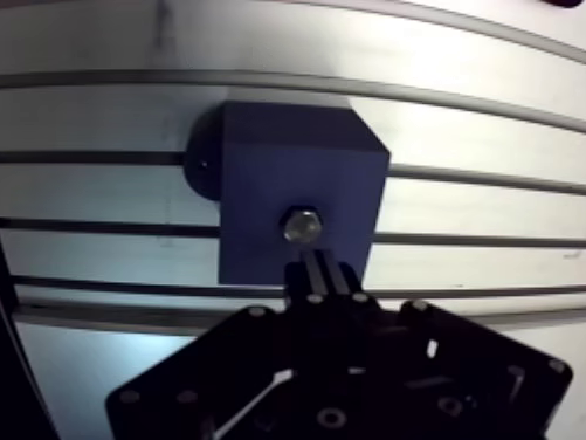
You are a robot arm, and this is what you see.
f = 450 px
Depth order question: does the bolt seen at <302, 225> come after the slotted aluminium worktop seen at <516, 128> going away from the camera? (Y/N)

N

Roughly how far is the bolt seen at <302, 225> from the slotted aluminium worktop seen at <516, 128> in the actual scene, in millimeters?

They're about 177 millimeters apart.

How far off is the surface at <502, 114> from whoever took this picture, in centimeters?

27 centimeters or so.

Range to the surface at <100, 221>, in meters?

It's 0.28 meters away.

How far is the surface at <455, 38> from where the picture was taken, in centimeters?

Around 24 centimeters.

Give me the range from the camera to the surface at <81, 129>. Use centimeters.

That's 24 centimeters.

